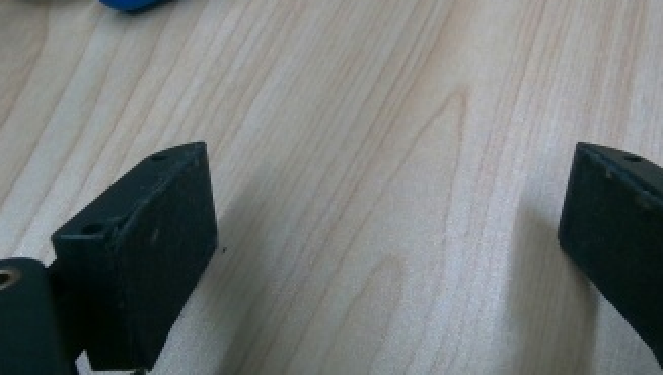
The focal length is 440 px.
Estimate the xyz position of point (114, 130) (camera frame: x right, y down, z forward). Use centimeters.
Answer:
(-5.5, -1.4, 11.4)

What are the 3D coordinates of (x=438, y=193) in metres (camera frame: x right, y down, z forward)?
(0.026, 0.001, 0.104)

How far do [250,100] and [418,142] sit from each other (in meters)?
0.045

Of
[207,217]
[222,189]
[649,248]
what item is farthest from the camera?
[222,189]

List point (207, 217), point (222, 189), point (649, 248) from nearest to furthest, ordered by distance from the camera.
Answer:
point (649, 248), point (207, 217), point (222, 189)

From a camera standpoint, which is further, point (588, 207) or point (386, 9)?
point (386, 9)

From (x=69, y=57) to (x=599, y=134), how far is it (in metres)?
0.143

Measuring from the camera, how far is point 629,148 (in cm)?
10.6

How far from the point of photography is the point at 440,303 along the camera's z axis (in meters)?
0.094

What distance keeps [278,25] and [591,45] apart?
3.47 inches

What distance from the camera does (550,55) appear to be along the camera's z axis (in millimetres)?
117

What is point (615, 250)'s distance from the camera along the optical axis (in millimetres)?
69

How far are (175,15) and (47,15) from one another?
0.122 ft

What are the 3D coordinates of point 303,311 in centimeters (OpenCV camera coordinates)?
(-0.6, 2.6, 9.5)

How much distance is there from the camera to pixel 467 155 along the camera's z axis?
4.22 inches

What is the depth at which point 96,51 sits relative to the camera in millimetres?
125

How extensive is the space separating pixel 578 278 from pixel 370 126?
6.0 cm

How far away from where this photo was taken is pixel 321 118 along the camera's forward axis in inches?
4.45

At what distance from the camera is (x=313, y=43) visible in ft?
0.401

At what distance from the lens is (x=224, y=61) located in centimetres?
12.1

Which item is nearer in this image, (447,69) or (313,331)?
(313,331)

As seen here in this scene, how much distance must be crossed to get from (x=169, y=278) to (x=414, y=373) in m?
0.053
